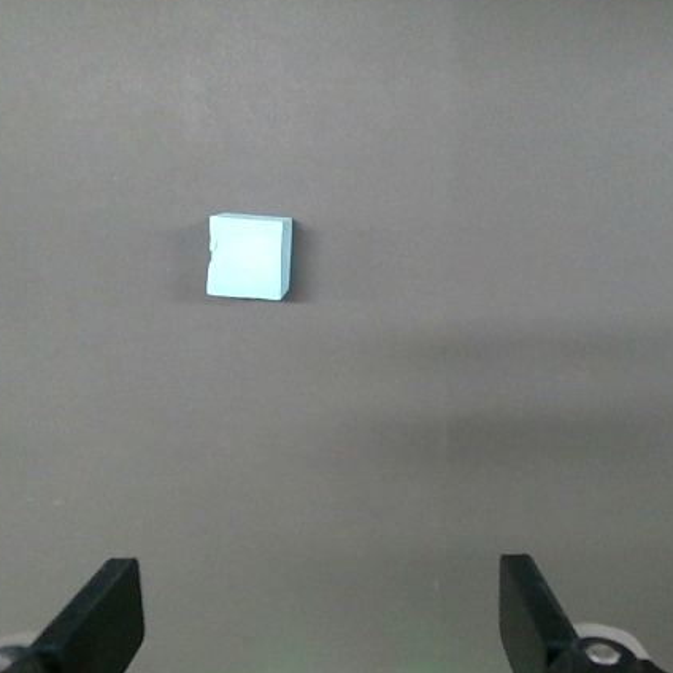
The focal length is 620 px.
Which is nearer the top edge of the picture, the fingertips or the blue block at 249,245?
The blue block at 249,245 is closer to the top edge than the fingertips.

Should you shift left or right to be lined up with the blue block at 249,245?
Left!

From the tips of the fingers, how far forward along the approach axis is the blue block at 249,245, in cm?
It's 32.7 centimetres.

